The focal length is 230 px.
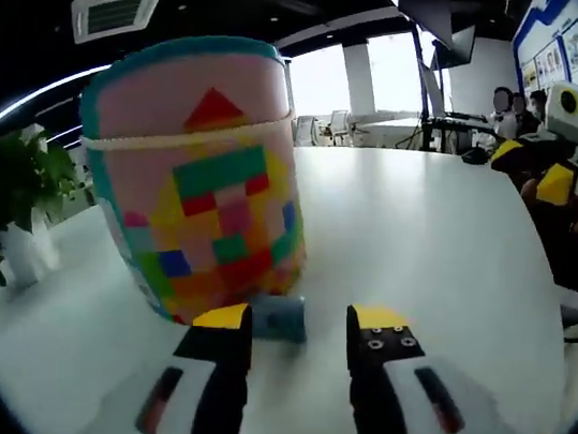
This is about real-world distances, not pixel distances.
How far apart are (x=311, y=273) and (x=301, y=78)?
568.2 cm

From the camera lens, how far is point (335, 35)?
3.698m

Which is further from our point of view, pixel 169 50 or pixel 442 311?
pixel 442 311

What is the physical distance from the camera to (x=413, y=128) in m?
1.727

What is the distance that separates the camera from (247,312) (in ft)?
0.358

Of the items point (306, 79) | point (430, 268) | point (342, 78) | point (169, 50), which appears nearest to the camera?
point (169, 50)

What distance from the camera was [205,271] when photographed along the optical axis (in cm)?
14.3

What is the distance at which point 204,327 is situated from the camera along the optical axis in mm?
87

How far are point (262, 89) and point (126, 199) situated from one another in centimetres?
11.3

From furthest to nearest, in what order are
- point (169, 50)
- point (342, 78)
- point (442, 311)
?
point (342, 78)
point (442, 311)
point (169, 50)

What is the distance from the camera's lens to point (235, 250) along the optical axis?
0.484ft

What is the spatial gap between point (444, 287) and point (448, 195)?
0.230 m

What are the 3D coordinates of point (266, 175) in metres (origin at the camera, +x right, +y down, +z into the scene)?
(-0.015, -0.028, 0.149)

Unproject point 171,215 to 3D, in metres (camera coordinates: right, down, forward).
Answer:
(-0.071, 0.000, 0.123)

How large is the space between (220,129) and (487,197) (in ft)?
1.370

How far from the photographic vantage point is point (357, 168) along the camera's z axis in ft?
1.734

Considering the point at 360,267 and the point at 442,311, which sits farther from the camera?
the point at 360,267

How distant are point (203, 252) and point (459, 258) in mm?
234

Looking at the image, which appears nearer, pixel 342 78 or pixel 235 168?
pixel 235 168

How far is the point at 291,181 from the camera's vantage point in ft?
0.589

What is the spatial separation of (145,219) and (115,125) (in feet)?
0.202

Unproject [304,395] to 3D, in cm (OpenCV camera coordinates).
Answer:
(0.8, 10.7, 10.3)

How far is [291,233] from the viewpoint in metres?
0.186
